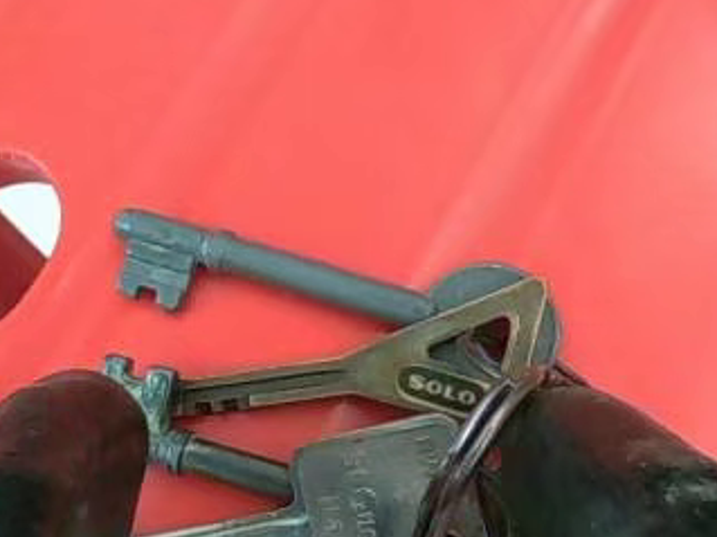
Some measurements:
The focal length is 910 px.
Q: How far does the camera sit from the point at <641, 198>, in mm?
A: 132 mm
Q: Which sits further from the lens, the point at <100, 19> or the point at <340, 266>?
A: The point at <100, 19>
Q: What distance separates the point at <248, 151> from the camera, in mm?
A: 141 mm
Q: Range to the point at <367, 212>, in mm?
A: 135 mm
